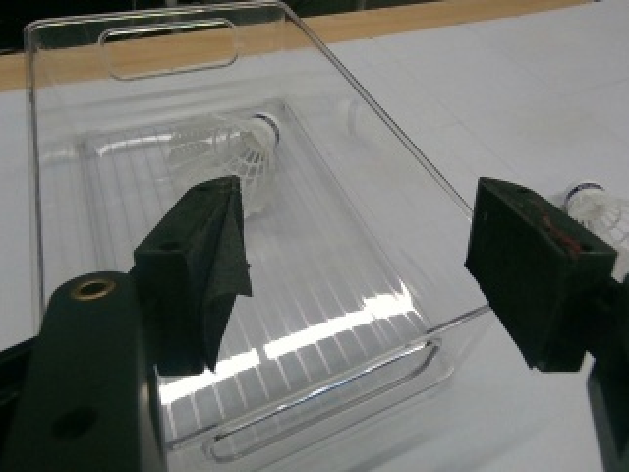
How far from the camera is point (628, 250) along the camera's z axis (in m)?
0.242

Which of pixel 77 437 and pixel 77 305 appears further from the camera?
pixel 77 305

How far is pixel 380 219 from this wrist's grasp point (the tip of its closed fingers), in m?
0.166

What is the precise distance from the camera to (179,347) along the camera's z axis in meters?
0.080

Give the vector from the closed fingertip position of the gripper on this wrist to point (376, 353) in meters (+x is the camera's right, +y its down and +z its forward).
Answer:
(0.021, 0.063, 0.105)

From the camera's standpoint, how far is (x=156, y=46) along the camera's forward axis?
1.290 feet

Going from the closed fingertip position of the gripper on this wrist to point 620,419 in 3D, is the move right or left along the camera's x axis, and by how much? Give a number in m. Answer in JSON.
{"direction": "right", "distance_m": 0.037}

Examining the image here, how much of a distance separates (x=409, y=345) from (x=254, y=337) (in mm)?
99

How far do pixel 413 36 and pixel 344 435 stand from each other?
398 mm

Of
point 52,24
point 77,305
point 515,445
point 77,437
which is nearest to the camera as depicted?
point 77,437

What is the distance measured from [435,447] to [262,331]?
0.097m

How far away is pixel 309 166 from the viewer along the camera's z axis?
0.980 feet

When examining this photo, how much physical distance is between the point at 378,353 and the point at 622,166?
26.4 cm

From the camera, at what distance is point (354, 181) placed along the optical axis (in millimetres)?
291

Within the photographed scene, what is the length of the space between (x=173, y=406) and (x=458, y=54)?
402 mm

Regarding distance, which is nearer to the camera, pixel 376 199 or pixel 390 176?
pixel 390 176

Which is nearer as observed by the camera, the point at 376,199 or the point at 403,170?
the point at 403,170

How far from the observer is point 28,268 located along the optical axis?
0.235 metres

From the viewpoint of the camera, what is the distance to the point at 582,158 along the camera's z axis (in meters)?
0.326

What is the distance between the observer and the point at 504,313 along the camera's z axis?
95mm

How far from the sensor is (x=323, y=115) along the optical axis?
0.952ft

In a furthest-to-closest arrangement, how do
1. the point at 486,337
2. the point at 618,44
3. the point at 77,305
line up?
the point at 618,44
the point at 486,337
the point at 77,305

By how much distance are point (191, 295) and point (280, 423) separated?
131 mm

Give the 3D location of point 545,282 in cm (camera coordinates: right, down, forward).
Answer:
(4.5, 0.9, 8.0)

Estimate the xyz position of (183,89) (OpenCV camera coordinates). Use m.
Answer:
(-0.106, -0.119, 0.351)

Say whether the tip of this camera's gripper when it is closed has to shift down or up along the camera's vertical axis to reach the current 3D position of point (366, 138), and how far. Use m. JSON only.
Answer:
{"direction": "up", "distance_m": 0.050}

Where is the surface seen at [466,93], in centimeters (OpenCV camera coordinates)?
(13.7, -12.8, 37.6)
